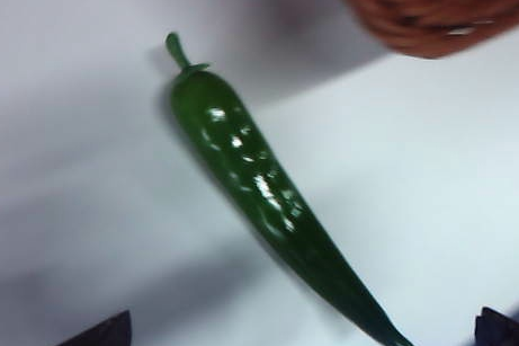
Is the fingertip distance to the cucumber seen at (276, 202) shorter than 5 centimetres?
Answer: no
